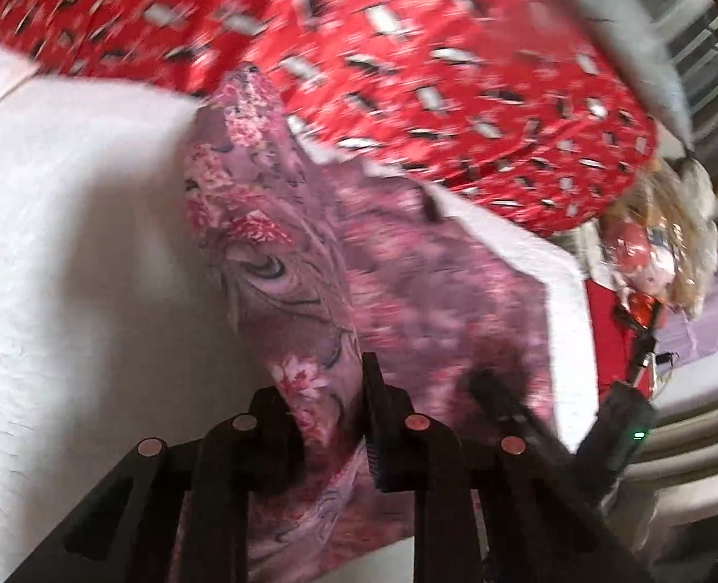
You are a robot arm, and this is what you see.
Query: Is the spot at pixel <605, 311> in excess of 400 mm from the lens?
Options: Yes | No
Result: Yes
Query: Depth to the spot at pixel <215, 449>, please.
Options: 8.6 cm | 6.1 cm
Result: 6.1 cm
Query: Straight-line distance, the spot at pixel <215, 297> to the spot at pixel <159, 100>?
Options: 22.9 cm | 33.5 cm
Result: 22.9 cm
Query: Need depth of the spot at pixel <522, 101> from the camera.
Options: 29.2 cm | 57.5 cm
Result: 29.2 cm
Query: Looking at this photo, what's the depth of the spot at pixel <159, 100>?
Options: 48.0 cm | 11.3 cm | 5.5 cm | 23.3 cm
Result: 23.3 cm
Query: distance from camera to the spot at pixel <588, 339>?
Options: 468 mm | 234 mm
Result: 468 mm
